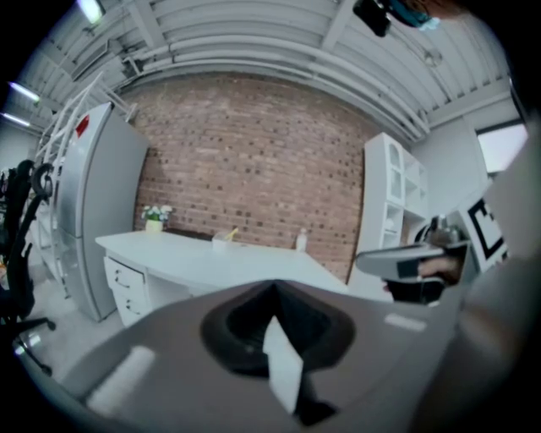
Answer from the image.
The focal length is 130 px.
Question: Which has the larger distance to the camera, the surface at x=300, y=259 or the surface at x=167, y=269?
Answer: surface at x=300, y=259

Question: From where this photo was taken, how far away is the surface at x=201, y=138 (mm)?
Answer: 901

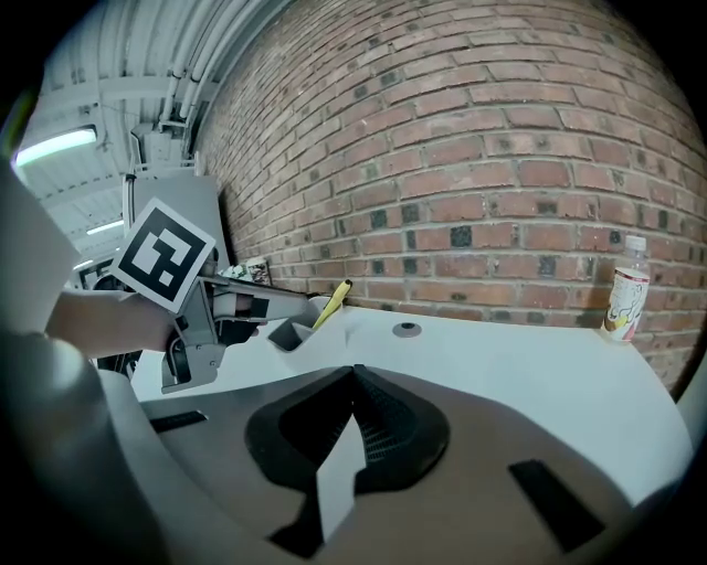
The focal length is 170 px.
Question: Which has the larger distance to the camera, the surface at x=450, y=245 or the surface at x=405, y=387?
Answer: surface at x=450, y=245

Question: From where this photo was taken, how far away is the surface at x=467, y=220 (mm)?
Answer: 272

